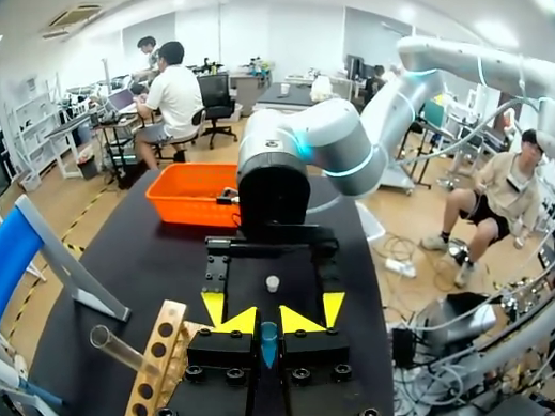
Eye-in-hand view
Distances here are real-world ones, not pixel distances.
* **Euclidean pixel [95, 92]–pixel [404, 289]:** 3.35 m
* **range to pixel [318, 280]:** 0.21 m
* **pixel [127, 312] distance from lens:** 0.31 m
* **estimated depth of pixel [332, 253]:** 0.22 m
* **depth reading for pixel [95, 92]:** 1.65 m
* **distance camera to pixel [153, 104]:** 1.48 m
